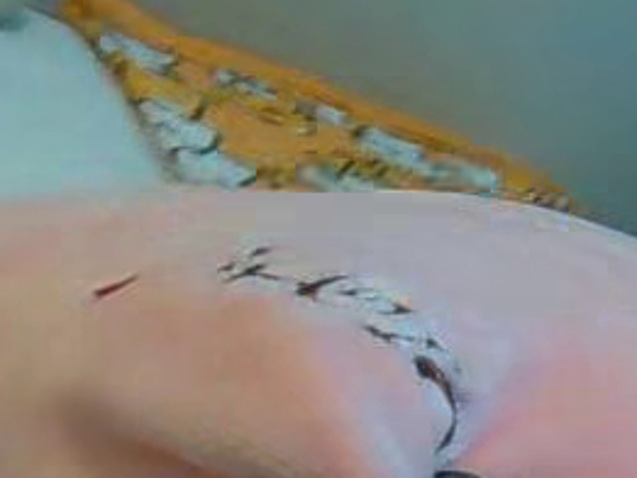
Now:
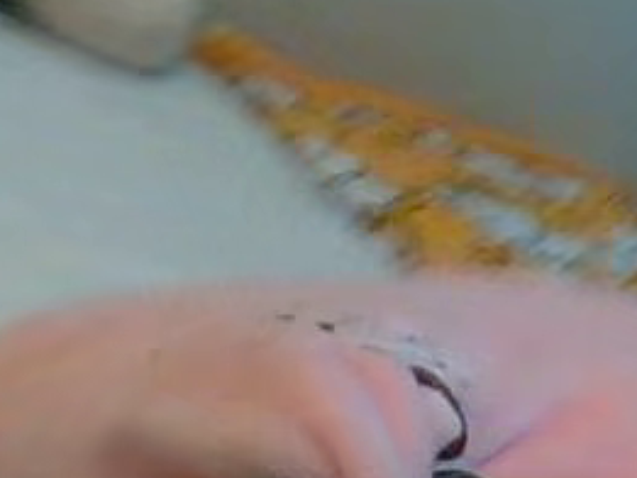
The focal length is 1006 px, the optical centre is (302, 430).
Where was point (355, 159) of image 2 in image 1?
[208, 133]
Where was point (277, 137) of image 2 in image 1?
[128, 103]
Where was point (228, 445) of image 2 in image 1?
moved
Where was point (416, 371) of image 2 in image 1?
moved
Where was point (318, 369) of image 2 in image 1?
moved
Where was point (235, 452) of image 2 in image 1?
moved
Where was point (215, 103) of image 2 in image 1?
[58, 60]
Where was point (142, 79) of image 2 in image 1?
out of view
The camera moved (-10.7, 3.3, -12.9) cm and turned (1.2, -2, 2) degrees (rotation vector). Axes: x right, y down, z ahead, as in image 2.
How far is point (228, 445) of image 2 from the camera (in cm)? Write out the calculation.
Match in image 1: it moved, so can't triangulate
Estimated depth ≈ 9.8 cm
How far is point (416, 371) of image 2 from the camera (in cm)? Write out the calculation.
Match in image 1: it moved, so can't triangulate
Estimated depth ≈ 10.1 cm
